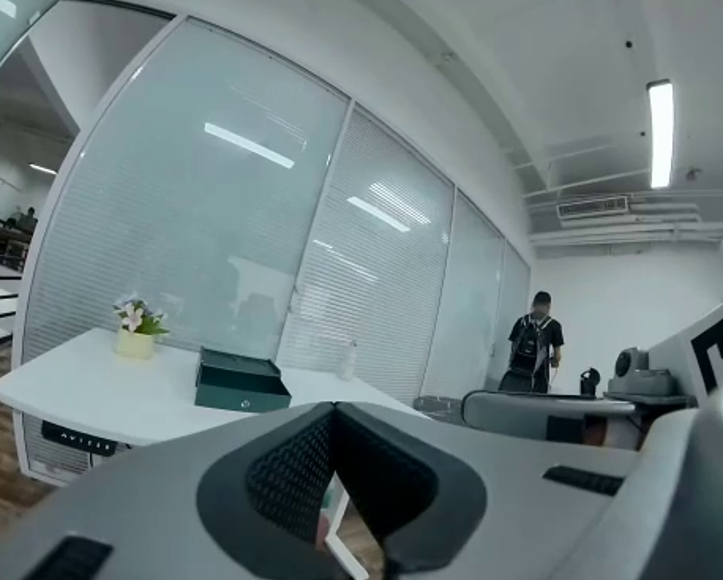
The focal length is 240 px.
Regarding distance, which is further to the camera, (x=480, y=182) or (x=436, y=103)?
(x=480, y=182)

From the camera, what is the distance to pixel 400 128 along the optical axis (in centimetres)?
148.2

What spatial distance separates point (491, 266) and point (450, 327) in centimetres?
95.2

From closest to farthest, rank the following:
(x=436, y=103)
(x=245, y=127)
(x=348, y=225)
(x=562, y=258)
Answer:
(x=245, y=127)
(x=348, y=225)
(x=436, y=103)
(x=562, y=258)

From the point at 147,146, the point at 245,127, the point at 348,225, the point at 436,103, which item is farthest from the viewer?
the point at 436,103

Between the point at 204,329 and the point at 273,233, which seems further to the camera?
the point at 273,233

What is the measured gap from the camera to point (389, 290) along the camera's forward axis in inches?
57.09

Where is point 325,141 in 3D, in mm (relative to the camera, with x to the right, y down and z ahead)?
(-184, -813, 1161)

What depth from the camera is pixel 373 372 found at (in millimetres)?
1390

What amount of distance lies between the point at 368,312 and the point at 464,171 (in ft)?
5.614

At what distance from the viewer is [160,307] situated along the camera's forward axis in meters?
0.744

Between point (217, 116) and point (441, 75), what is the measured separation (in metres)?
2.343

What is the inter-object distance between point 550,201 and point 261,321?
13.635ft

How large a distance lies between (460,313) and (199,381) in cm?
190.7

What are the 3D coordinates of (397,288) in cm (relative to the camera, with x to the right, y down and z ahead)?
(22.3, -0.9, 149.0)

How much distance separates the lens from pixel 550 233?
2.993m

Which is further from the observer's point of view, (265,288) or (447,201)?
(447,201)

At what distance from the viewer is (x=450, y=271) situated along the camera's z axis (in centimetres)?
185.2

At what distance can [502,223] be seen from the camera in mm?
2535

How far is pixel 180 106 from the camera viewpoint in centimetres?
71.2

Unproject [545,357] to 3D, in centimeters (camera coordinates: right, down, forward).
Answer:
(174.9, 64.4, 193.9)

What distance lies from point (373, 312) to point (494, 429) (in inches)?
49.59

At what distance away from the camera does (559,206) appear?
8.191 feet
